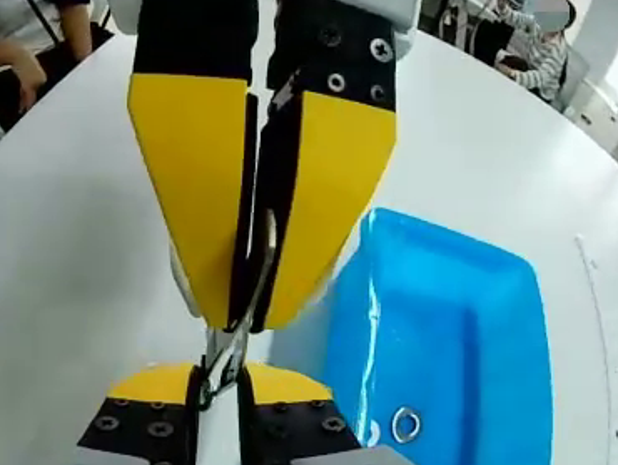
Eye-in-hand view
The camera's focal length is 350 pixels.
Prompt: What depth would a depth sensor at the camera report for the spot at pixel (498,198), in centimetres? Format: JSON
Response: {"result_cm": 31.7}

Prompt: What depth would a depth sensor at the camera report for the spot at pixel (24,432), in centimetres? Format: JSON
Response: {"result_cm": 9.7}

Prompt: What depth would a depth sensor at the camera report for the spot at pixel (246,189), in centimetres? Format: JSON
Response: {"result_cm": 6.1}

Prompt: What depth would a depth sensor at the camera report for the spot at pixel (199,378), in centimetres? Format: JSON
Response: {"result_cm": 9.7}

